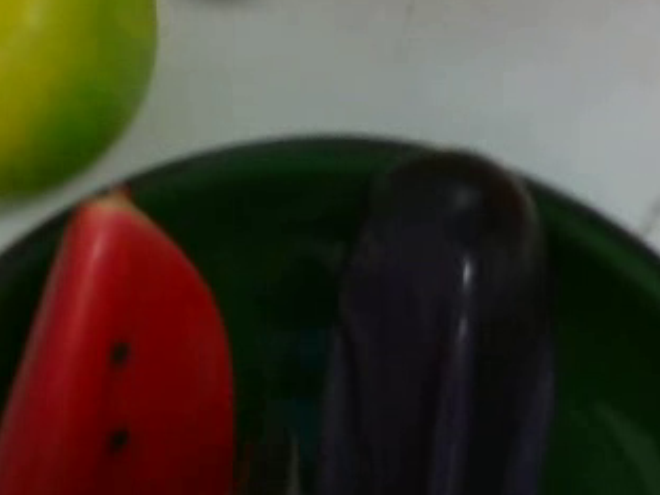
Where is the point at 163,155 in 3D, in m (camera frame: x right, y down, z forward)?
(-0.041, -0.023, 0.317)

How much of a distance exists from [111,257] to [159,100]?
0.311 feet

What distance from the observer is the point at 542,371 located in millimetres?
254

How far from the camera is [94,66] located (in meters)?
0.277

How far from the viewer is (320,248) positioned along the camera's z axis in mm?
293

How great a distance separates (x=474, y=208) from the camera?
0.248 meters

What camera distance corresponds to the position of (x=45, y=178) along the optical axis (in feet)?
0.957

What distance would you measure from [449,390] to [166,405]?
55 mm

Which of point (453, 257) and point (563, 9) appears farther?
point (563, 9)

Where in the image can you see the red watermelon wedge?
(92, 460)

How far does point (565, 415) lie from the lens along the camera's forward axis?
0.949 feet

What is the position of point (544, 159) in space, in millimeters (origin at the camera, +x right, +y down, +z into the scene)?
(52, -21, 309)

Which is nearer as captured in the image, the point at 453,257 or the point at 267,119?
the point at 453,257

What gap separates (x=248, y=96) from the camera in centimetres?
31.8

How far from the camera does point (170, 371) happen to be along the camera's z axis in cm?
25.1

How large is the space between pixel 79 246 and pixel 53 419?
0.106ft

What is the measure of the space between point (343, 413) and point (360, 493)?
0.017 meters
